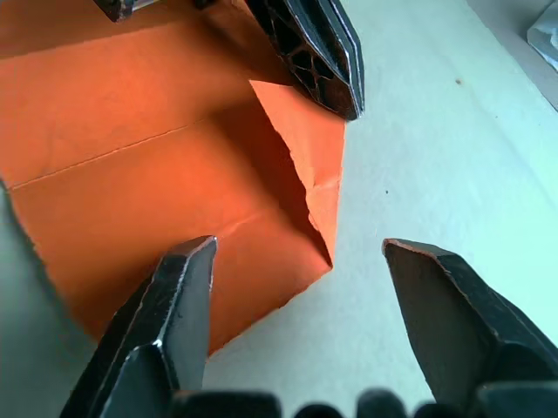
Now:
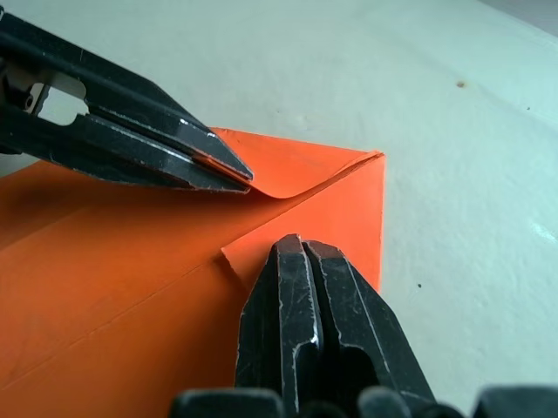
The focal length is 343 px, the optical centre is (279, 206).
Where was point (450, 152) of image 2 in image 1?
[435, 121]
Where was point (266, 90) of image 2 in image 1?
hidden
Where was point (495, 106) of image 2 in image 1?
[475, 106]
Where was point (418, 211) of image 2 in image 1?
[401, 147]
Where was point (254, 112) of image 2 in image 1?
hidden
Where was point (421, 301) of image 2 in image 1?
[384, 201]
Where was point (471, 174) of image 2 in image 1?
[444, 140]
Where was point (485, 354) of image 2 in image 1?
hidden
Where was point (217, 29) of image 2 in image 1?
out of view
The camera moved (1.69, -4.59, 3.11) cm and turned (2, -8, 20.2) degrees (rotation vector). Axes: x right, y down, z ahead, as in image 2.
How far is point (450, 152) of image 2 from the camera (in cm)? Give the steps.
Same point in image 1: (435, 121)
Lens distortion: small
With the camera's turn undone = (435, 121) rotated by (-2, 8, -20.2) degrees = (453, 68)
Disparity in y = 68 - 152 = -84 px
Pixels from centre = 68 - 206 = -138 px
Depth = (focal length × move down - pixels from centre × move ahead) / disparity = (343 × (-4.59) - (-138) × 3.11) / (-84) = (-1574.37 - (-429.18)) / (-84) = -1145.19 / (-84) = 13.6 cm
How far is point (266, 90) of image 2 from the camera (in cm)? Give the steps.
Same point in image 1: hidden, so can't triangulate
Depth ≈ 14.9 cm
